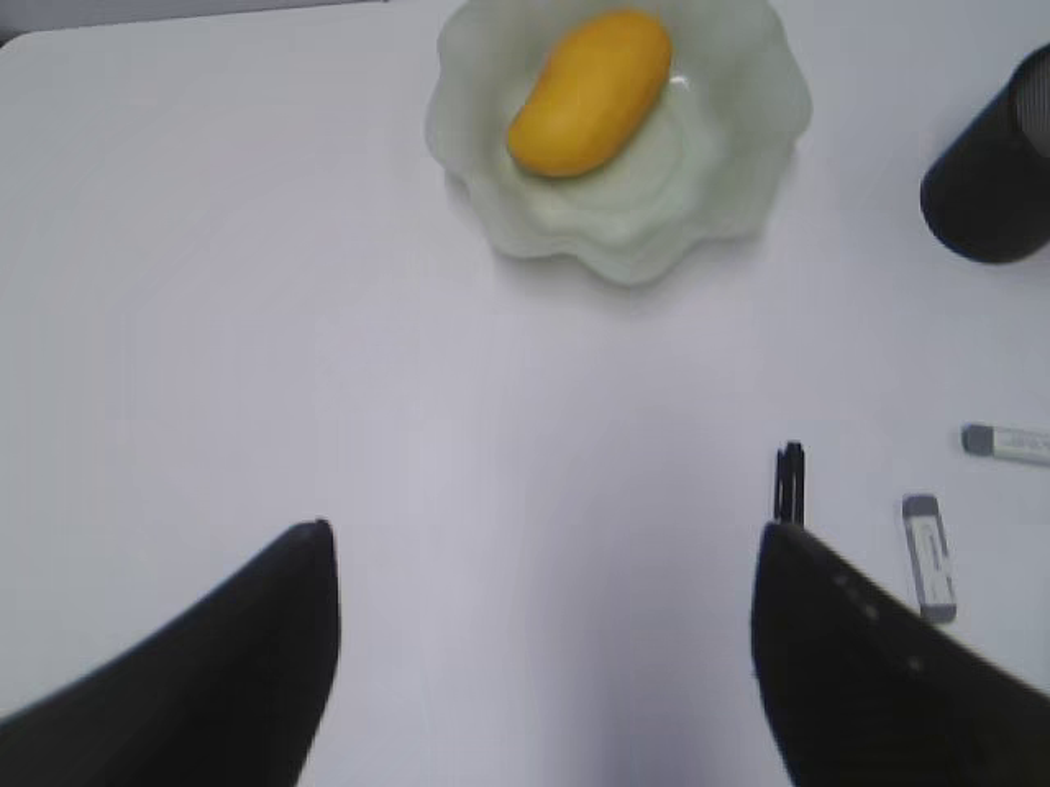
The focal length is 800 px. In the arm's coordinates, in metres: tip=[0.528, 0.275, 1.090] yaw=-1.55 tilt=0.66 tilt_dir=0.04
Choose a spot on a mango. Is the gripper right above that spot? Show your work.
Mango: pixel (602, 77)
Going straight down, the gripper lands at: (538, 602)
Gap right in the image ≈ 0.033 m
Gap up in the image ≈ 0.278 m
Image right, in the arm's axes = (cos(yaw), sin(yaw)) = (cos(-1.55), sin(-1.55)) = (0.021, -1.000)
Image up, in the arm's axes = (-sin(yaw), cos(yaw)) = (1.000, 0.021)
Move = gap right · image right + gap up · image up = 0.033 · (0.021, -1.000) + 0.278 · (1.000, 0.021) = (0.279, -0.027) m
Goal = tip + move = (0.528, 0.275) + (0.279, -0.027) = (0.807, 0.248) m
Length of the move = √(0.279² + (-0.027)²) = 0.280 m
Lined up (within 0.02 m)? 0.280 ≥ 0.02, so no
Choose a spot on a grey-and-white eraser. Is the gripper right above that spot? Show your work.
Grey-and-white eraser: pixel (978, 435)
Going straight down, the gripper lands at: (538, 602)
Gap right in the image ≈ 0.234 m
Gap up in the image ≈ 0.090 m
Image right, in the arm's axes = (cos(yaw), sin(yaw)) = (cos(-1.55), sin(-1.55)) = (0.021, -1.000)
Image up, in the arm's axes = (-sin(yaw), cos(yaw)) = (1.000, 0.021)
Move = gap right · image right + gap up · image up = 0.234 · (0.021, -1.000) + 0.090 · (1.000, 0.021) = (0.095, -0.232) m
Goal = tip + move = (0.528, 0.275) + (0.095, -0.232) = (0.623, 0.043) m
Length of the move = √(0.095² + (-0.232)²) = 0.251 m
Lined up (within 0.02 m)? 0.251 ≥ 0.02, so no
